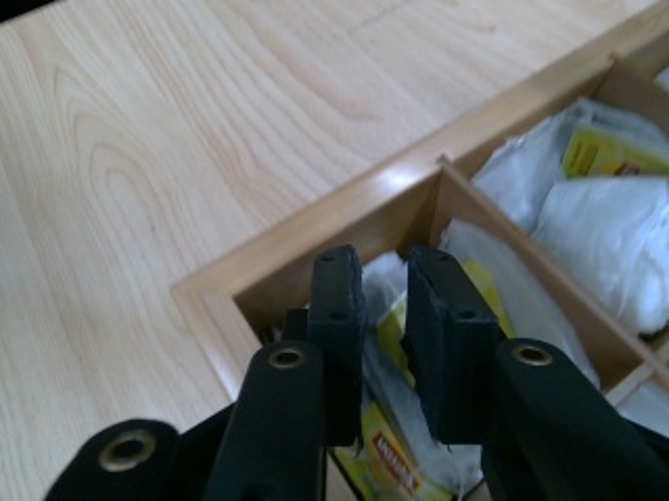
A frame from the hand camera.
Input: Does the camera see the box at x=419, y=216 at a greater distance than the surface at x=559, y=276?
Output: yes
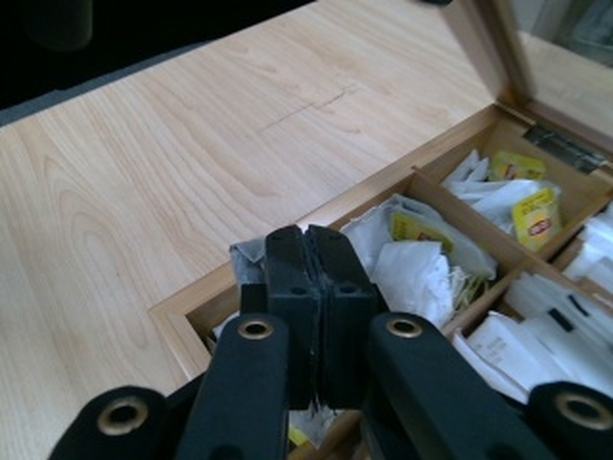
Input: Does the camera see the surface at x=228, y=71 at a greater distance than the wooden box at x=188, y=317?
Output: yes
